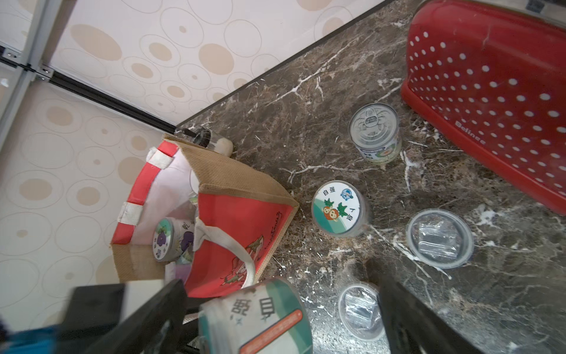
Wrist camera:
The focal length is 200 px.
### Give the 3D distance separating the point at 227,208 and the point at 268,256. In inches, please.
8.4

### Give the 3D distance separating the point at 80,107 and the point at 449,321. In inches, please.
42.7

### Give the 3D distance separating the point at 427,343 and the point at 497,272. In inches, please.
12.5

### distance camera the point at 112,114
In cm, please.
74.7

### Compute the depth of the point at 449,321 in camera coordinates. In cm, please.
27.7

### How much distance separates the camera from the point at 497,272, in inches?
10.4

